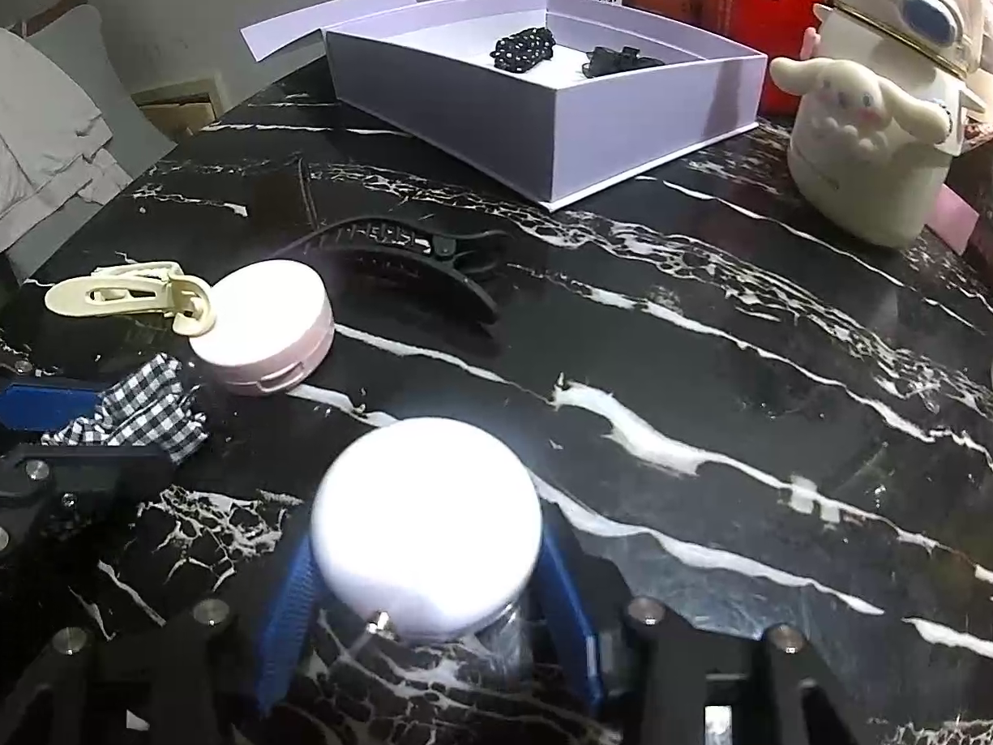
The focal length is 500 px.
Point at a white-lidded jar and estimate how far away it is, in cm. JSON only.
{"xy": [426, 529], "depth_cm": 9.3}
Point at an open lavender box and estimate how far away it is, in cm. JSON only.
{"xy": [633, 140], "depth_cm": 21.0}
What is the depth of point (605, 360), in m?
0.16
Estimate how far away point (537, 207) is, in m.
0.21
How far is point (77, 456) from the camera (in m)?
0.11
